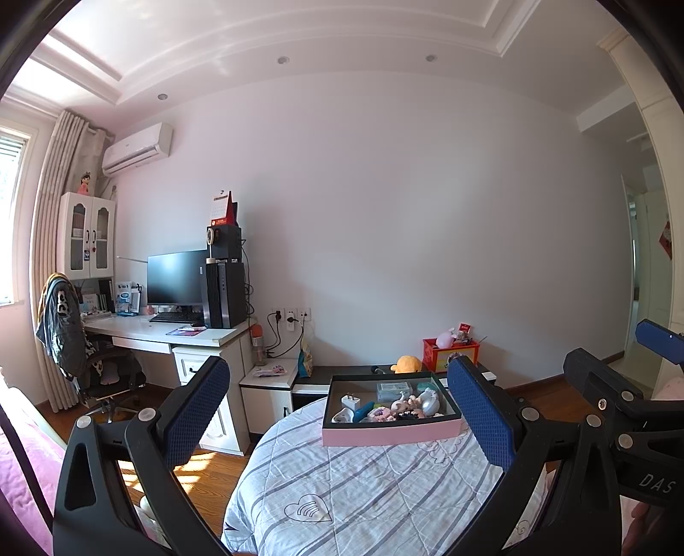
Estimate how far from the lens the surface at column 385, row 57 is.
4.6 feet
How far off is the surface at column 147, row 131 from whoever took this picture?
4.9 feet
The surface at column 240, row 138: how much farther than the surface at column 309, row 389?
1.1 feet
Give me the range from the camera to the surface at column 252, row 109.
5.4 feet
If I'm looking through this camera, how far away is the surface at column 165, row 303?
5.0 feet
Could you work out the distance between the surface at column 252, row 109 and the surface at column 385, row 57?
3.6 feet
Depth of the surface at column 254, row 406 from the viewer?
4.3 feet
